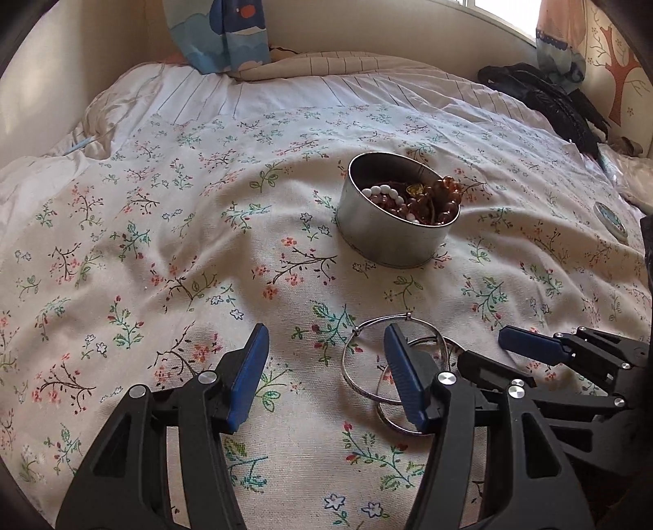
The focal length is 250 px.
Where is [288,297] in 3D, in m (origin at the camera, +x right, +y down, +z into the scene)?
(-0.023, 0.020, 0.158)

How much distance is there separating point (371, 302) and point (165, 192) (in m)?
0.249

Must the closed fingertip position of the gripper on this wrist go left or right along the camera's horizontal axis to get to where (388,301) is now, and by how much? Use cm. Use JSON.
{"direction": "right", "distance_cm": 4.5}

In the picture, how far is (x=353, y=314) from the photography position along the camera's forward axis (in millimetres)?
160

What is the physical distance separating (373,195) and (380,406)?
0.529ft

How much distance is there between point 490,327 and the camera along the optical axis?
0.501 ft

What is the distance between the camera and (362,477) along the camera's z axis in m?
0.090

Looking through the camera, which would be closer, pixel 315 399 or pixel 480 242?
pixel 315 399

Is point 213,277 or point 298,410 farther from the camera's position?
point 213,277

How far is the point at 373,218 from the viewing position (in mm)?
171

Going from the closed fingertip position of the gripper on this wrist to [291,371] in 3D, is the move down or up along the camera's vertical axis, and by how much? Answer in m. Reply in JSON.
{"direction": "down", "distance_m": 0.027}

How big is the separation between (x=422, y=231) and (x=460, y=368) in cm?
9.6

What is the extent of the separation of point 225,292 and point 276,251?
0.158ft

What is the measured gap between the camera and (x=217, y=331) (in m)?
0.136

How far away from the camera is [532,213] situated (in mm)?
197

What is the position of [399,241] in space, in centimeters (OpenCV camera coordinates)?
(5.4, -1.8, 17.5)

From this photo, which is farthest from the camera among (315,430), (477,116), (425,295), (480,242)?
(477,116)

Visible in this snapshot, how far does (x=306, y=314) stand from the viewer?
0.152 metres

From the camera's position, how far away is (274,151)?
0.974ft

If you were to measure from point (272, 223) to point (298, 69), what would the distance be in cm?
73.1

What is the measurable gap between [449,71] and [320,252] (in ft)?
3.819

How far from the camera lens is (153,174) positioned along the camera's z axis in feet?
0.782

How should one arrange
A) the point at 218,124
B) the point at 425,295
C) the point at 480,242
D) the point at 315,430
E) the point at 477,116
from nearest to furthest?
the point at 315,430, the point at 425,295, the point at 480,242, the point at 218,124, the point at 477,116

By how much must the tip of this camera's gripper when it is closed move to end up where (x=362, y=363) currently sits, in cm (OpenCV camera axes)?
(2.2, 2.2, 0.8)

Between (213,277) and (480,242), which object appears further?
(480,242)

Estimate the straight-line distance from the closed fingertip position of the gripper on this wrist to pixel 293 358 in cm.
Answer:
2.9

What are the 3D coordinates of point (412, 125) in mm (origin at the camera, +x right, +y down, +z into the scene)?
(156, -247, 375)
